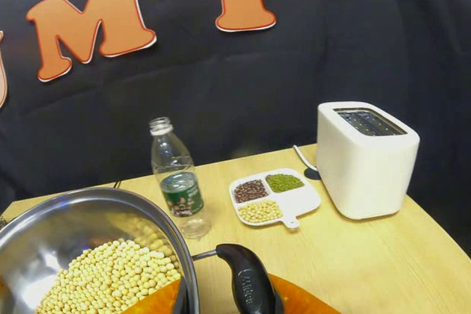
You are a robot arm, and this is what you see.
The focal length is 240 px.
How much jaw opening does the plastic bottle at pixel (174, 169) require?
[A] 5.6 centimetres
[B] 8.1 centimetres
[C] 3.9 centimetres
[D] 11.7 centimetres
A
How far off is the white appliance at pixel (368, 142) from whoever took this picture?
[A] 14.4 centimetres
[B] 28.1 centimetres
B
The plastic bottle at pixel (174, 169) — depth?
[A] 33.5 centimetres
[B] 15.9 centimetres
A
